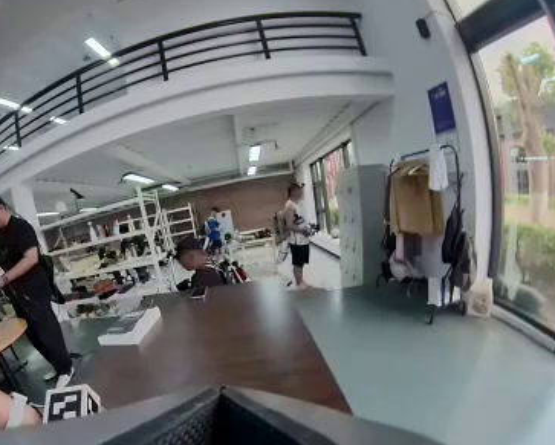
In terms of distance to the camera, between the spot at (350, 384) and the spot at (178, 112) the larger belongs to the spot at (178, 112).
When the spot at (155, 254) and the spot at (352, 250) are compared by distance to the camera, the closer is the spot at (155, 254).
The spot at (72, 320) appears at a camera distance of eight feet.
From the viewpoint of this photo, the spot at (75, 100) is eight feet away.
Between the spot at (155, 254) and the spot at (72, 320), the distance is seven feet.
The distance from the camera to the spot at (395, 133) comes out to ten feet.
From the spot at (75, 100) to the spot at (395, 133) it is fourteen feet.
